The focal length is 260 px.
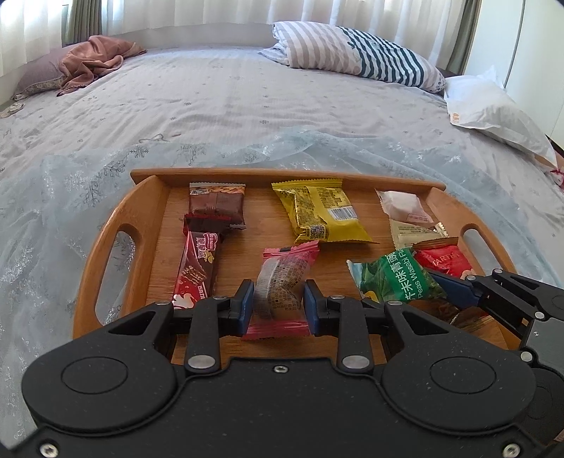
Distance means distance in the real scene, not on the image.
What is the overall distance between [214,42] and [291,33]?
1.829ft

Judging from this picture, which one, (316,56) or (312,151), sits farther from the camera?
(316,56)

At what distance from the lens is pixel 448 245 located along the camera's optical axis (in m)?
0.20

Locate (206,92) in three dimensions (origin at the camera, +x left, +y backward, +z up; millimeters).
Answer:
(166, -519, 288)

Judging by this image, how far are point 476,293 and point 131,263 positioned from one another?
0.25 m

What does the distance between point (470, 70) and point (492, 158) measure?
116.4 centimetres

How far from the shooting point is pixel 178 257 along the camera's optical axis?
19.2cm

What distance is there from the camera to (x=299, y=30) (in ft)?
2.94

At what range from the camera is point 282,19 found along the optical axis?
1.14 metres

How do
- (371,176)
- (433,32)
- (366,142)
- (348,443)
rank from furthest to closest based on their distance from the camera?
1. (433,32)
2. (366,142)
3. (371,176)
4. (348,443)

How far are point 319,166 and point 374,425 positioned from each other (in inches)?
11.64

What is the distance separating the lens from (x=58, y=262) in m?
0.15

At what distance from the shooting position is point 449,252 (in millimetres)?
190

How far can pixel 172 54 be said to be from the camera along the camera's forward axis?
0.96 meters

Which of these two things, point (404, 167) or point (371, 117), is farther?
point (371, 117)

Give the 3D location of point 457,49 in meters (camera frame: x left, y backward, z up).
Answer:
(-1.206, -1.200, 1.180)

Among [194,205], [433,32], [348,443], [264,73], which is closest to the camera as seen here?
[348,443]

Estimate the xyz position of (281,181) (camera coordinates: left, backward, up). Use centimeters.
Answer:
(-0.1, -26.3, 4.1)

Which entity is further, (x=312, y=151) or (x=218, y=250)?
(x=312, y=151)

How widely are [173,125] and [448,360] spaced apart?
42.4 centimetres

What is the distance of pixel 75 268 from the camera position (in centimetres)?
15.8

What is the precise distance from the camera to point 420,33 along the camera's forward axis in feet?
3.87

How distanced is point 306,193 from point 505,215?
1.123 ft
